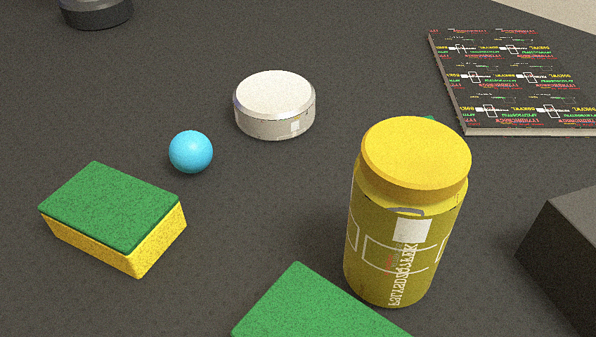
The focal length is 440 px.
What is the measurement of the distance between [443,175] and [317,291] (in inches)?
4.36

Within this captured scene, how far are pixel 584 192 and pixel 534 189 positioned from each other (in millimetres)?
96

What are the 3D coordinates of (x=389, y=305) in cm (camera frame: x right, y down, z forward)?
(6.4, 9.5, 30.4)

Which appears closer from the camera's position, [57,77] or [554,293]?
[554,293]

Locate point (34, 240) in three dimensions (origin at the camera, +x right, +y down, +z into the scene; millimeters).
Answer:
(-217, 59, 359)

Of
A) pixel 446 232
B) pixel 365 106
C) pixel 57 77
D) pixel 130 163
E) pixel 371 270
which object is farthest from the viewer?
pixel 57 77

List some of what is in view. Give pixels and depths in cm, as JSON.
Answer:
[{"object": "jar", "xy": [403, 208], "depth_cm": 23.6}, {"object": "ball", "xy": [190, 152], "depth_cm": 38.4}, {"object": "sponge", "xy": [114, 217], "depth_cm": 32.5}, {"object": "can", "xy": [274, 105], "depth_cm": 42.8}]

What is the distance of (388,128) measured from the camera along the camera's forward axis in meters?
0.26

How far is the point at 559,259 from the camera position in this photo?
0.30 meters

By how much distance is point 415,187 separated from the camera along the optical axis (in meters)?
0.22

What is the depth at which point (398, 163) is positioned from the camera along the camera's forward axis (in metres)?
0.23

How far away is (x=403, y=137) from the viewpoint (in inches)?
9.83

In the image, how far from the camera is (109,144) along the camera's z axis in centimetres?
44.2

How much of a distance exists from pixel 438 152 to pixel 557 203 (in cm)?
11.4

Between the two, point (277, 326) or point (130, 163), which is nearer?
point (277, 326)

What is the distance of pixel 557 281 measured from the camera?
30.5cm

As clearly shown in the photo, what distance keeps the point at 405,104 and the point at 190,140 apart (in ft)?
0.79

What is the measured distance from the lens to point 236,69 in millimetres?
539
